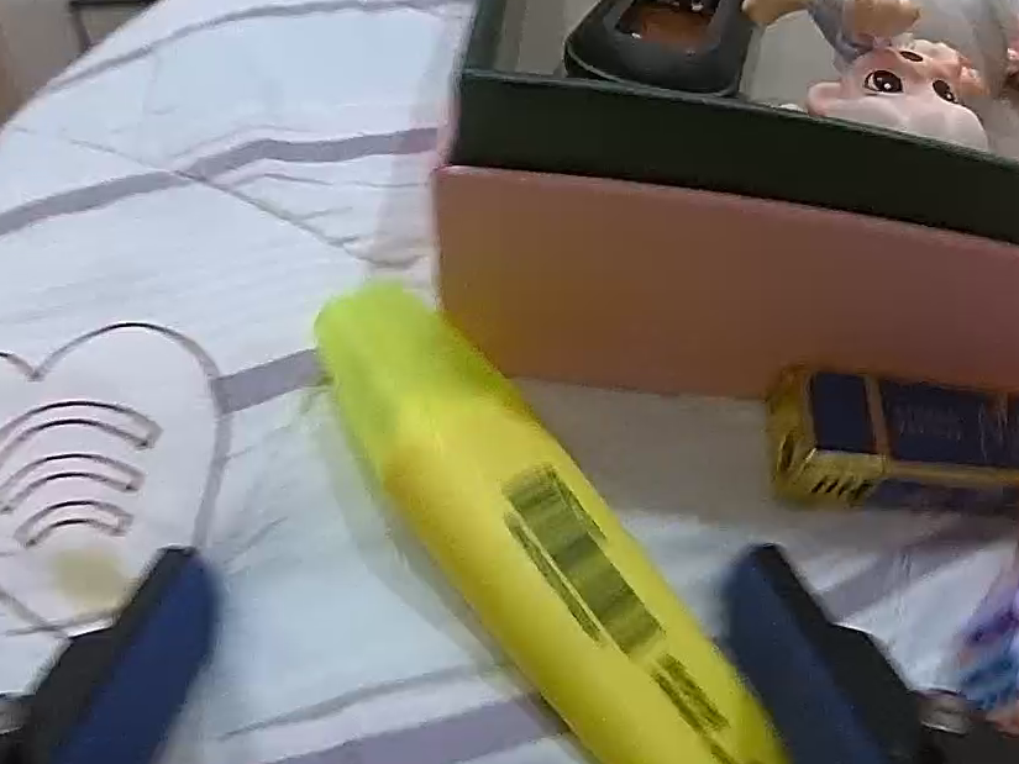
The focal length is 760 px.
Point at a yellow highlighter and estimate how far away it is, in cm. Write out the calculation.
Position in the image: (545, 569)
Edges: (479, 629), (618, 519)
Size in the image = sqrt((618 - 479)**2 + (629 - 519)**2) = 177 px
Actual size ~ 2.5 cm
Depth = focal length * actual size / size in the image = 760 * 2.5 / 177 = 10.7 cm
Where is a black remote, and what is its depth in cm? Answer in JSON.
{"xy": [672, 0], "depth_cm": 20.1}
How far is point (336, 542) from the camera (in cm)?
11.4
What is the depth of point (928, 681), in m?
0.10
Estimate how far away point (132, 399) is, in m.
0.13
